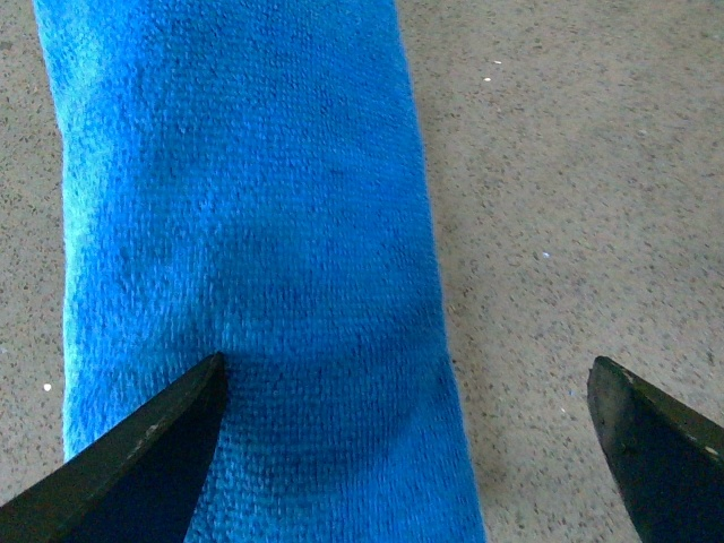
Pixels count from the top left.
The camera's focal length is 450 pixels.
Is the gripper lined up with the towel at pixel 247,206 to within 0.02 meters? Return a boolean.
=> false
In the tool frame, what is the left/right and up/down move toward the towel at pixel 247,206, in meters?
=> 0.036 meters to the left; 0.030 meters up
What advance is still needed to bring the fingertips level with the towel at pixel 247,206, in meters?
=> 0.025 meters
